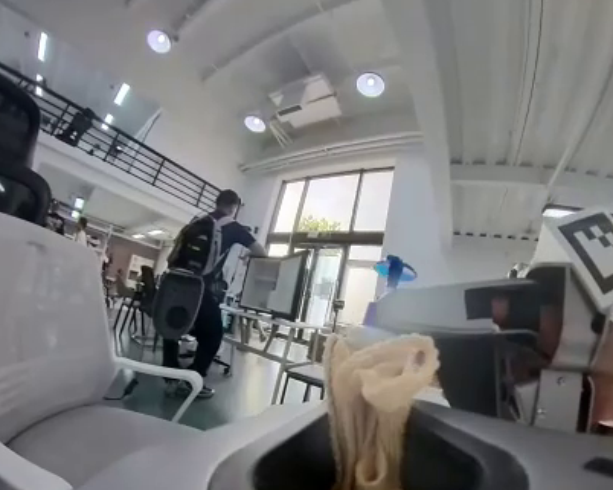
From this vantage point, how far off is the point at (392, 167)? 502 centimetres, roughly.
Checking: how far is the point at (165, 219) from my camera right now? 545 centimetres, roughly.
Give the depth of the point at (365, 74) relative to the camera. Around 368 centimetres.
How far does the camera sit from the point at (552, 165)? 145 centimetres, roughly.
